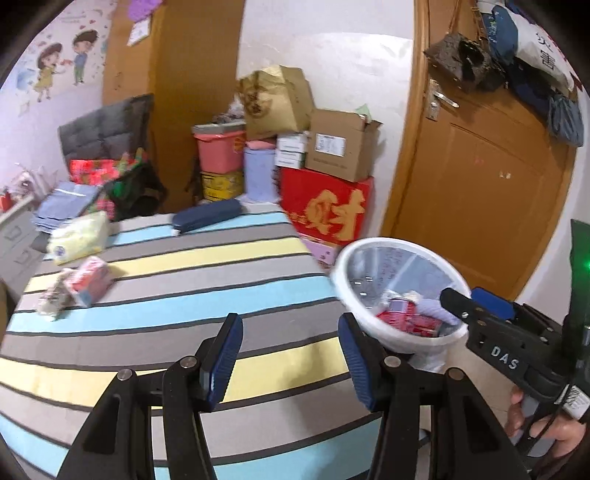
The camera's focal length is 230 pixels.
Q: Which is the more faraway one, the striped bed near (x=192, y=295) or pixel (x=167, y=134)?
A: The more distant is pixel (x=167, y=134).
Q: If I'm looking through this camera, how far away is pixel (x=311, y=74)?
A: Around 79.6 centimeters.
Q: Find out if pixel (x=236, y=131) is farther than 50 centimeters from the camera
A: yes
